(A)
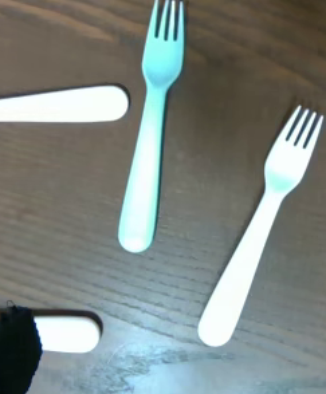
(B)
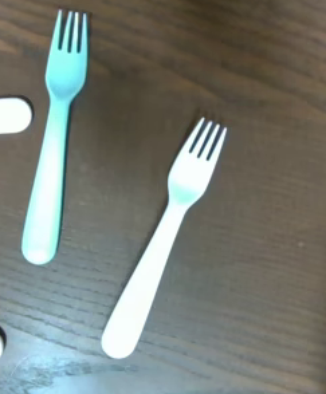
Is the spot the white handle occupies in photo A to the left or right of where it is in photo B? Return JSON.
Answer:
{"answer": "right"}
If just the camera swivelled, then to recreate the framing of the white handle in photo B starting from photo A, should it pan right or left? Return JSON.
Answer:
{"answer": "right"}
